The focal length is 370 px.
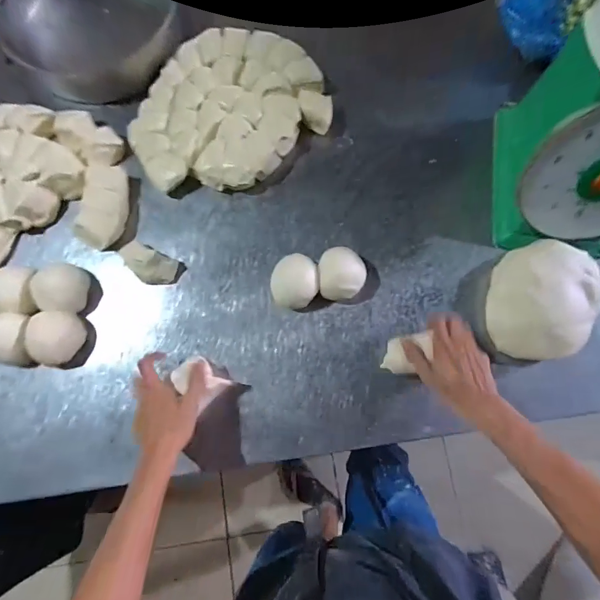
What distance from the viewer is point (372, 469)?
71.5 cm

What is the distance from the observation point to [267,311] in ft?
1.919

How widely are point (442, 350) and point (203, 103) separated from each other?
0.537 metres

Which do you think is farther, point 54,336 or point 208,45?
point 208,45

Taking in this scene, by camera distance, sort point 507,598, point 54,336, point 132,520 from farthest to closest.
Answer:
point 507,598, point 54,336, point 132,520

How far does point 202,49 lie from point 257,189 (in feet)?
0.846

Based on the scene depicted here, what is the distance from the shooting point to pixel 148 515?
1.320ft

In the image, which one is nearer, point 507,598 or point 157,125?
point 157,125

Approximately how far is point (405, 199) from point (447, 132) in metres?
0.132

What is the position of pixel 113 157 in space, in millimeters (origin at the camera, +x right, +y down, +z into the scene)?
(-313, -240, 620)

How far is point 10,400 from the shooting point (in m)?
0.563

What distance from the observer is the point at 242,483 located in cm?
127.2

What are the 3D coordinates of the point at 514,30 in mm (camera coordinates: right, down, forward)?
(341, -428, 587)

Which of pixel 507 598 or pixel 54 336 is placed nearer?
pixel 54 336

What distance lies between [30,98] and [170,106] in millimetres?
318

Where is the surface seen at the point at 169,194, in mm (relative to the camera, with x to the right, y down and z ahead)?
(-214, -172, 605)

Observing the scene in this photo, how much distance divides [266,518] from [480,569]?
86.7 centimetres

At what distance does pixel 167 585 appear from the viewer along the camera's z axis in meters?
1.245

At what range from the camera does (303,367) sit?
1.856ft

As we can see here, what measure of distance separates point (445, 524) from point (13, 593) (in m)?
1.504

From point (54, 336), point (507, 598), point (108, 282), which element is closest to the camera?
point (54, 336)

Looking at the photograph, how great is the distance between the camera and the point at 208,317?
581 millimetres

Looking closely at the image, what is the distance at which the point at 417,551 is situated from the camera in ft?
1.525
